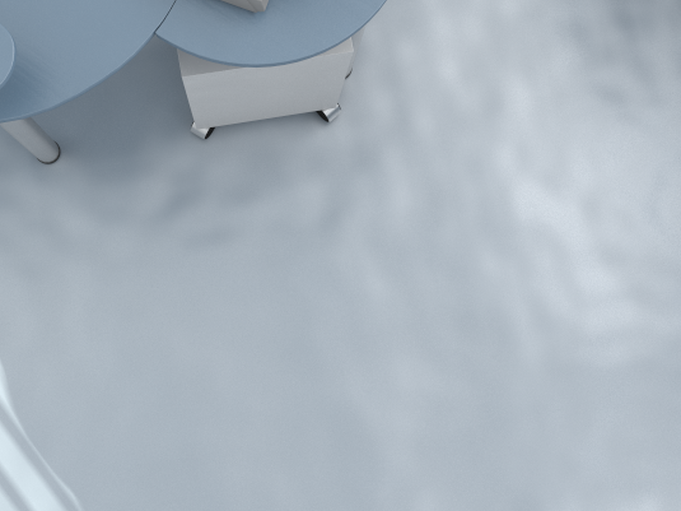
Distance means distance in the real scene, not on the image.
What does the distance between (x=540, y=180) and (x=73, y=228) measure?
1.19m

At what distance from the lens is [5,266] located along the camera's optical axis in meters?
2.79

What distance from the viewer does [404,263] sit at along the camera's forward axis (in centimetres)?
285

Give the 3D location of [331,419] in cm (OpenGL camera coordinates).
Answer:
(-2, -40, -281)

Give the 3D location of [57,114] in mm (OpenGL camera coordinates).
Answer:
(-709, 355, -2825)

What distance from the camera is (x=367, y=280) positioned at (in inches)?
112

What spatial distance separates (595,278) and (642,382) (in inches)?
11.3

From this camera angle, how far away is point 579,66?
2.93 meters

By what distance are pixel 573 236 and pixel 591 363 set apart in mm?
325

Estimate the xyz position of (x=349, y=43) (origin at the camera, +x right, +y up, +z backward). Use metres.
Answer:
(0.02, 0.43, -2.28)

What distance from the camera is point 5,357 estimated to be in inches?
109

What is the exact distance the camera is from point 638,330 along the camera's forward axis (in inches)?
114

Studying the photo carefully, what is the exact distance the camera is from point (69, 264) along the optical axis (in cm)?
280

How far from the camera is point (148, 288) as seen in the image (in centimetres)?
280

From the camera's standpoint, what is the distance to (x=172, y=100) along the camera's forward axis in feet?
9.35

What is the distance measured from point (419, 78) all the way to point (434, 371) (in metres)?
0.75

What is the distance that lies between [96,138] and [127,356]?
549 millimetres

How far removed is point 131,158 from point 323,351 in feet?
2.23
